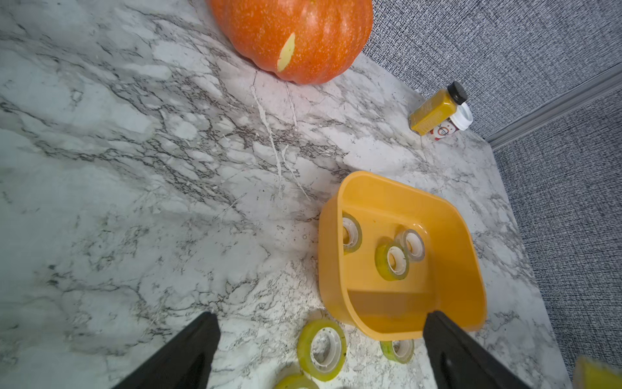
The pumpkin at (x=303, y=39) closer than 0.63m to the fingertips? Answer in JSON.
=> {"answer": true}
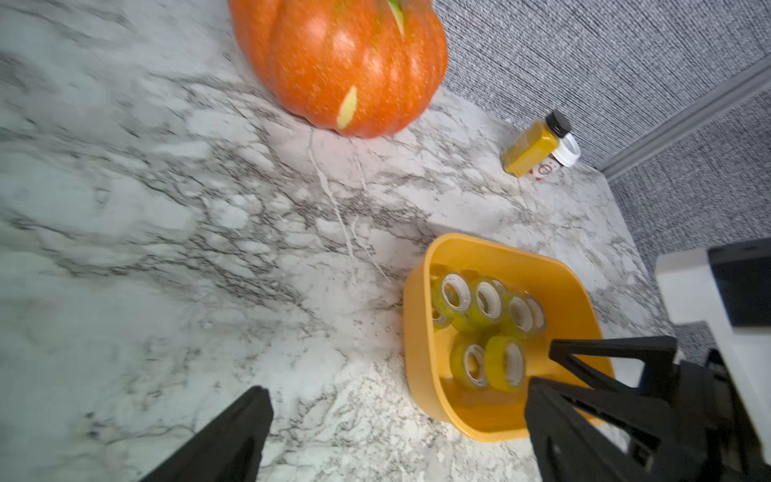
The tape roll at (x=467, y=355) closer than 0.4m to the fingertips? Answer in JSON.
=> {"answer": true}
